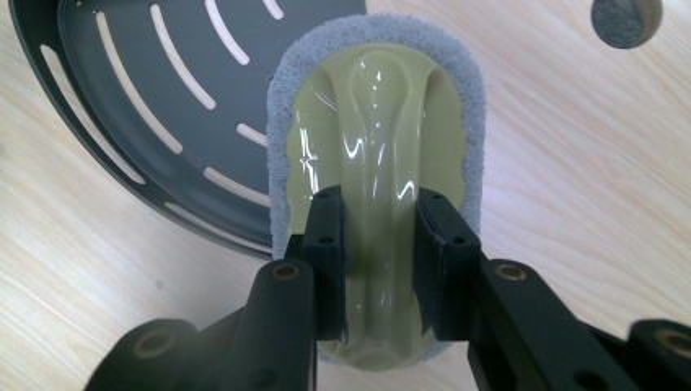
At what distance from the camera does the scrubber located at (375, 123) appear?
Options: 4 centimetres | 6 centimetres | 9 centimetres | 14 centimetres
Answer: 9 centimetres
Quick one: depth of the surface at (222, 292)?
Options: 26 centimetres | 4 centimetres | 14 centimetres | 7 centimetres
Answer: 26 centimetres
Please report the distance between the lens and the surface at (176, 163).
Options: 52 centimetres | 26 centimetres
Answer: 26 centimetres
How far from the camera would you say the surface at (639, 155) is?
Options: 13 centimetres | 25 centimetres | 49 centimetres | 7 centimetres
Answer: 25 centimetres
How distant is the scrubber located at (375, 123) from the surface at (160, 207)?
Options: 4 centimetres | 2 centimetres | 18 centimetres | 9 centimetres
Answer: 18 centimetres
